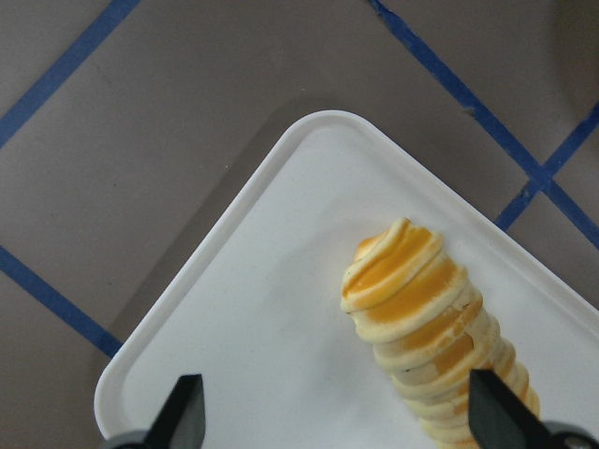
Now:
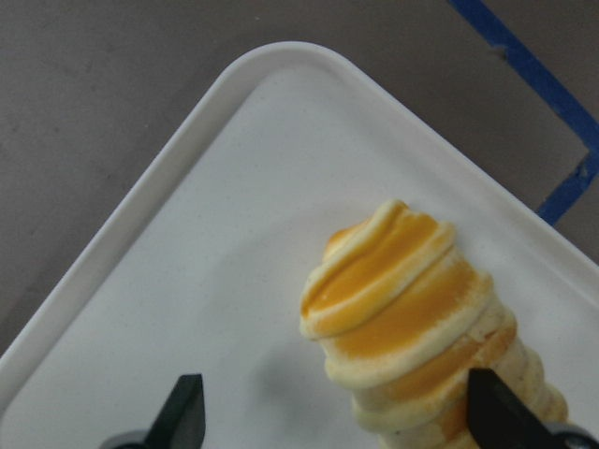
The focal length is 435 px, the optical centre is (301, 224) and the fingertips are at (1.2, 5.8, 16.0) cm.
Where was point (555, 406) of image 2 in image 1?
[507, 351]
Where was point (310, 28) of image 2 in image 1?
[338, 95]
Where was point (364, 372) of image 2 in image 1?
[386, 331]
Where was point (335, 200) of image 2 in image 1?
[359, 216]
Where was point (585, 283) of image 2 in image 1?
[528, 270]
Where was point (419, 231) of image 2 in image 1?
[420, 239]
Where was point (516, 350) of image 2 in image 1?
[482, 315]
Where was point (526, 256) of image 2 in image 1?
[488, 252]
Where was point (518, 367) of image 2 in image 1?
[484, 326]
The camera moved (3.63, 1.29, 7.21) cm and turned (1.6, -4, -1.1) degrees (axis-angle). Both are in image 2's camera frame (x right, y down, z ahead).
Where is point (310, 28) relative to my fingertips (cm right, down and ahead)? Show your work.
Same point in image 1: (338, 95)
Lens distortion: small
With the camera's turn undone = (338, 95) rotated by (-1.6, 4, 1.1) degrees = (371, 108)
Disparity in y = 108 − 28 = 80 px
Pixels from centre = 108 − 224 = -116 px
Depth = (focal length × move down − pixels from centre × move ahead) ÷ disparity = (435 × 1.29 − (-116) × 7.21) ÷ 80 = (561.15 − (-836.36)) ÷ 80 = 1397.51 ÷ 80 = 17.5 cm
Right of the camera = (x − centre x) × depth ÷ focal length = (310 − 301) × 17.5 ÷ 435 = 0.4 cm
Down from the camera = (y − centre y) × depth ÷ focal length = (28 − 224) × 17.5 ÷ 435 = -7.9 cm
From the fingertips = (right, down, depth) − fingertips = (0.4, -7.9, 17.5) − (1.2, 5.8, 16.0) = (-0.8, -13.7, 1.5) cm
Between the fingers? no
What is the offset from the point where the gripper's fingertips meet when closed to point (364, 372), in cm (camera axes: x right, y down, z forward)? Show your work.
Same point in image 1: (386, 331)
Lens distortion: small
With the camera's turn undone = (386, 331) rotated by (-1.6, 4, 1.1) degrees = (417, 348)
Disparity in x = 417 − 364 = 53 px
Pixels from centre = 417 − 301 = 116 px
Depth = (focal length × move right − pixels from centre × move ahead) ÷ disparity = (435 × 3.63 − 116 × 7.21) ÷ 53 = (1579.05 − 836.36) ÷ 53 = 742.69 ÷ 53 = 14.0 cm
Right of the camera = (x − centre x) × depth ÷ focal length = (364 − 301) × 14.0 ÷ 435 = 2.0 cm
Down from the camera = (y − centre y) × depth ÷ focal length = (372 − 224) × 14.0 ÷ 435 = 4.8 cm
From the fingertips = (right, down, depth) − fingertips = (2.0, 4.8, 14.0) − (1.2, 5.8, 16.0) = (0.8, -1.0, -2.0) cm
Between the fingers? maybe
